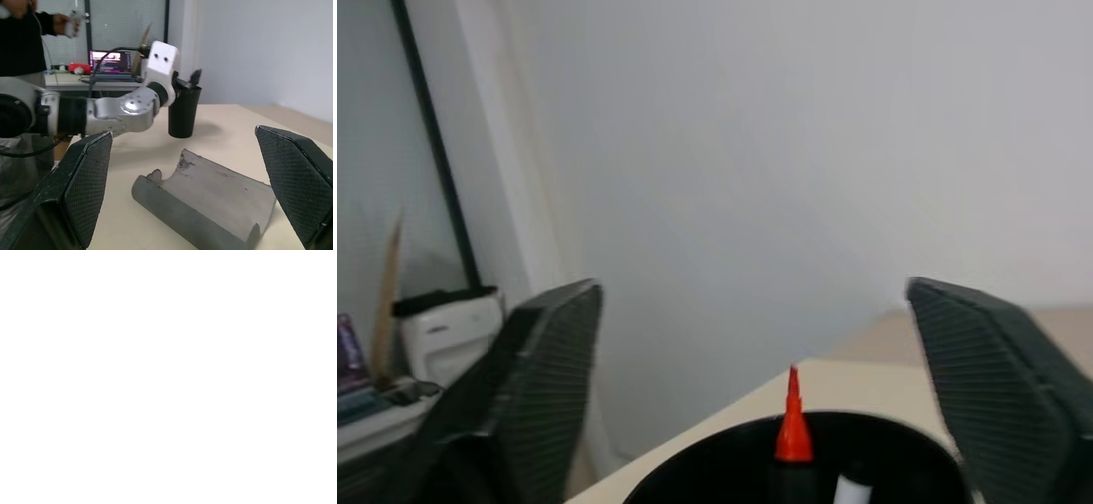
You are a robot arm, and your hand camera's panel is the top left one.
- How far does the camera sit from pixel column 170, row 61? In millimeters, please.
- Pixel column 170, row 61 sits about 357 millimeters away.
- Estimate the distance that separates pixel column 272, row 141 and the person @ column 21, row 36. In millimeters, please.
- Around 1126 millimeters.
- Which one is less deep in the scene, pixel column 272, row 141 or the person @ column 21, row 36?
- Pixel column 272, row 141 is in front.
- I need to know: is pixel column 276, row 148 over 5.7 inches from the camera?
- no
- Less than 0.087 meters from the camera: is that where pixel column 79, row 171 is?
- yes
